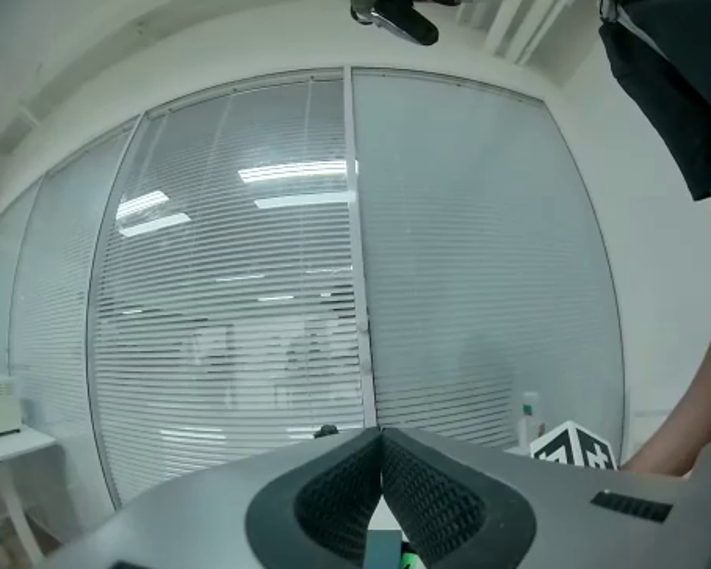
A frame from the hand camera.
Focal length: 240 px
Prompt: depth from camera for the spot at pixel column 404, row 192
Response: Looks like 78.4 cm.

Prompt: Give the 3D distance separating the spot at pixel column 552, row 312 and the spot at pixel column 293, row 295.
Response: I get 87.5 cm.

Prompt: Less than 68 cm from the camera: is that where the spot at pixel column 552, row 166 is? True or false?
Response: False.

